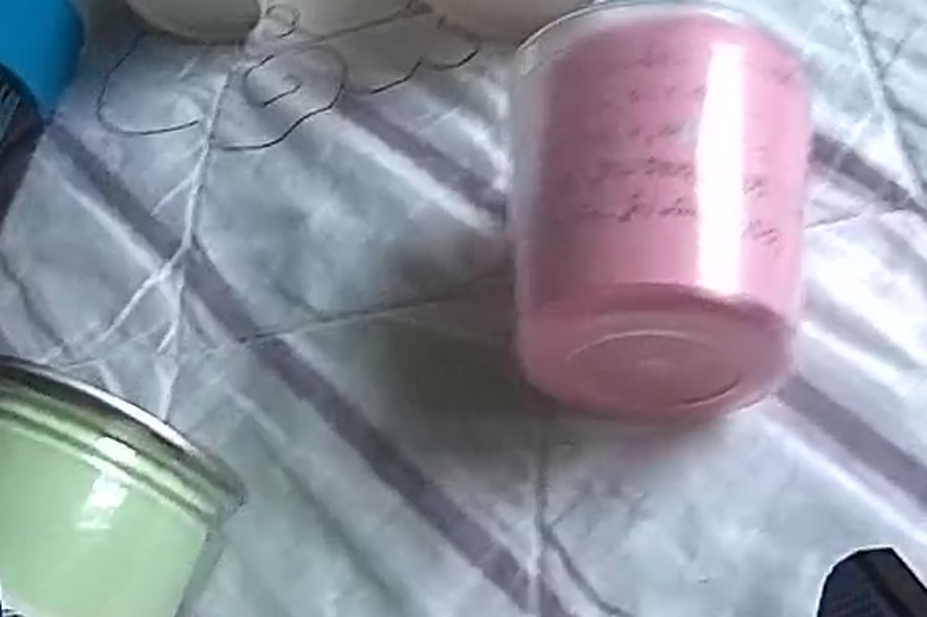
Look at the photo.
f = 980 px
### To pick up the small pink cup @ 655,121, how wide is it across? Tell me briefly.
Close to 2.2 inches.

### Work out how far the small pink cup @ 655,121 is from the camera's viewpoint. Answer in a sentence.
It's roughly 6.9 inches from the lens.

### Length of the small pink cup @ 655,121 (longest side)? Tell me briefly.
Best guess, 3.3 inches.

